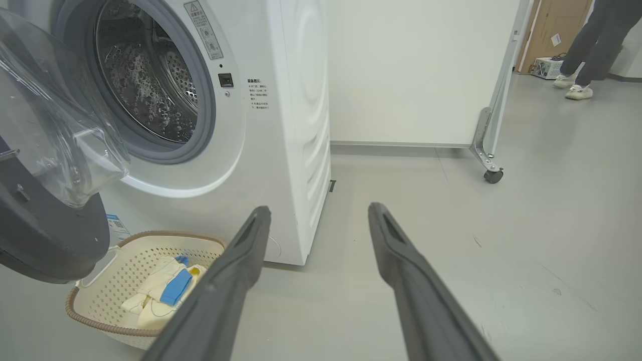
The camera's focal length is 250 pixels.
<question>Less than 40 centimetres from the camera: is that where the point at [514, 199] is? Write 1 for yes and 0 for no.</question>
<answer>0</answer>
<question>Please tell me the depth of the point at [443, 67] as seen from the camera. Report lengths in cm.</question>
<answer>91.0 centimetres.</answer>
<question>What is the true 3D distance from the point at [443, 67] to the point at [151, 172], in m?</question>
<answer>0.991 metres.</answer>
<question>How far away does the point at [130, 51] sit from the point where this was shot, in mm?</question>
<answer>591 millimetres.</answer>
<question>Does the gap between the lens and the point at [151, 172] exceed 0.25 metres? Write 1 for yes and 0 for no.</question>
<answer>1</answer>
